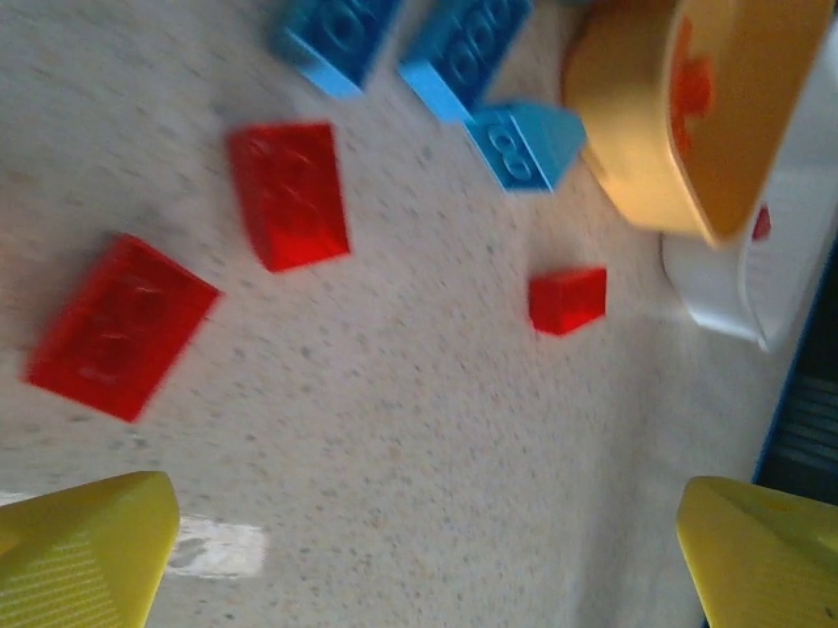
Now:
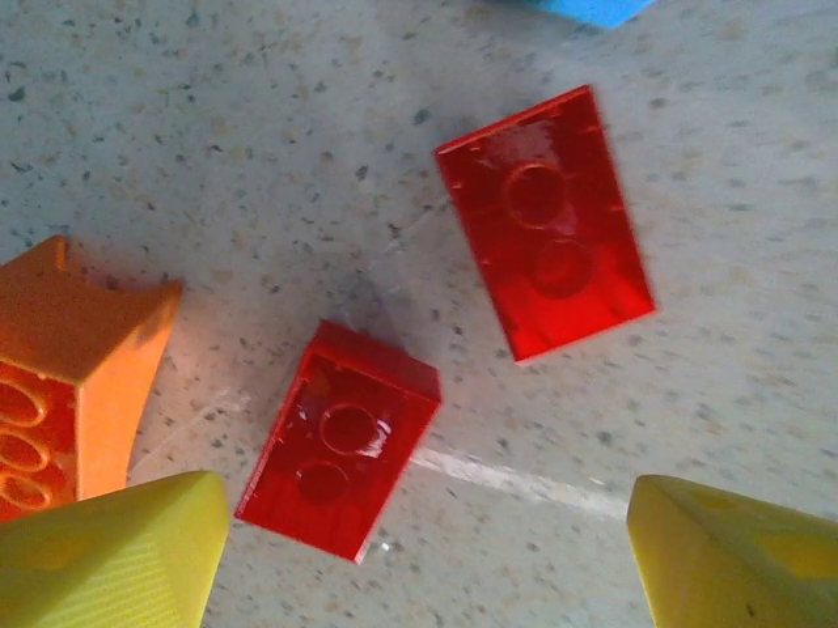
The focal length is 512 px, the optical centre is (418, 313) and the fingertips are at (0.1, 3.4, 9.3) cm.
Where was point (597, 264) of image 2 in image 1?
[317, 226]
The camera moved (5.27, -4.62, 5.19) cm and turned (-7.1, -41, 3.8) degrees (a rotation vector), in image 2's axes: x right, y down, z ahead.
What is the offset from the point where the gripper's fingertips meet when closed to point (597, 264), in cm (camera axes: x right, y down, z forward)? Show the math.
Match in image 1: (317, 226)
Lens distortion: small
With the camera's turn undone = (317, 226) rotated by (7.1, 41, -3.8) degrees = (705, 134)
Shift in y = 134 - 264 = -130 px
Pixels from centre = 134 - 313 = -179 px
Depth = (focal length × move down - pixels from centre × move ahead) / shift = (512 × (-4.62) - (-179) × 5.19) / (-130) = (-2365.44 - (-929.01)) / (-130) = -1436.43 / (-130) = 11.0 cm
Right of the camera = (x - centre x) × depth / focal length = (597 - 418) × 11.0 / 512 = 3.8 cm
Down from the camera = (y - centre y) × depth / focal length = (264 - 313) × 11.0 / 512 = -1.1 cm
From the fingertips = (right, down, depth) - fingertips = (3.8, -1.1, 11.0) - (0.1, 3.4, 9.3) = (3.7, -4.5, 1.7) cm
Between the fingers? no
